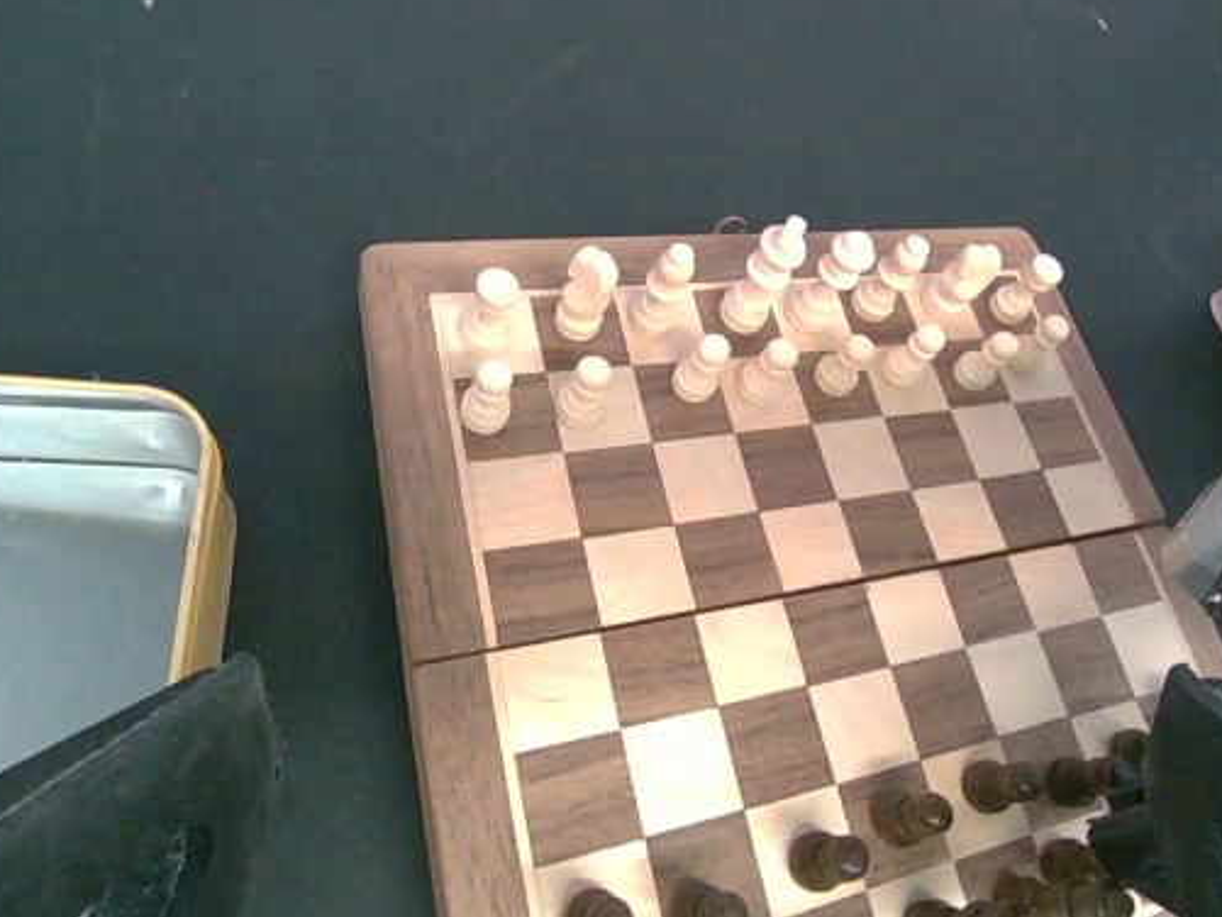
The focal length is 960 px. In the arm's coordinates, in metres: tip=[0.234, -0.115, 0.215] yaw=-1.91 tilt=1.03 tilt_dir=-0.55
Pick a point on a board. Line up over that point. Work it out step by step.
Board: at (664, 754)
Where the gripper would land: (482, 874)
Gap right in the picture ≈ 0.047 m
Gap up in the picture ≈ 0.034 m
Picture right, in the arm's axes = (cos(yaw), sin(yaw)) = (cos(-1.91), sin(-1.91)) = (-0.333, -0.943)
Picture up, in the arm's axes = (-sin(yaw), cos(yaw)) = (0.943, -0.333)
Move = gap right × picture right + gap up × picture up = 0.047 × (-0.333, -0.943) + 0.034 × (0.943, -0.333) = (0.016, -0.056) m
New position = tip + move = (0.234, -0.115) + (0.016, -0.056) = (0.250, -0.171) m
Distance to move = √(0.016² + (-0.056)²) = 0.058 m
Lined up before moving (within 0.02 m)? 0.058 ≥ 0.02, so no
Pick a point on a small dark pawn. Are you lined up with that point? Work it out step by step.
Small dark pawn: at (908, 818)
Where the gripper would land: (482, 874)
Gap right in the picture ≈ 0.117 m
Gap up in the picture ≈ 0.018 m
Picture right, in the arm's axes = (cos(yaw), sin(yaw)) = (cos(-1.91), sin(-1.91)) = (-0.333, -0.943)
Picture up, in the arm's axes = (-sin(yaw), cos(yaw)) = (0.943, -0.333)
Move = gap right × picture right + gap up × picture up = 0.117 × (-0.333, -0.943) + 0.018 × (0.943, -0.333) = (-0.022, -0.116) m
New position = tip + move = (0.234, -0.115) + (-0.022, -0.116) = (0.212, -0.231) m
Distance to move = √((-0.022)² + (-0.116)²) = 0.118 m
Lined up (within 0.02 m)? 0.118 ≥ 0.02, so no
